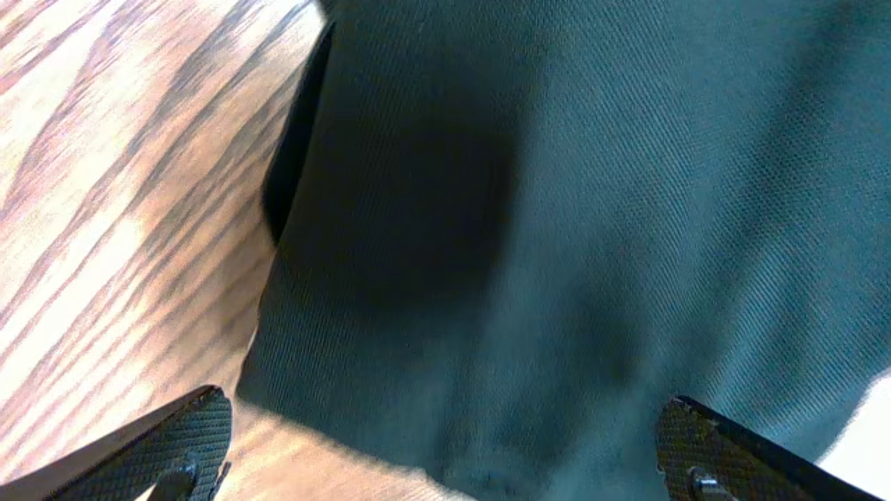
The move that takes the tool tip to the dark fabric at x=586, y=237, in its own frame, is 1.5 inches right, 0.8 inches up and 1.6 inches forward.
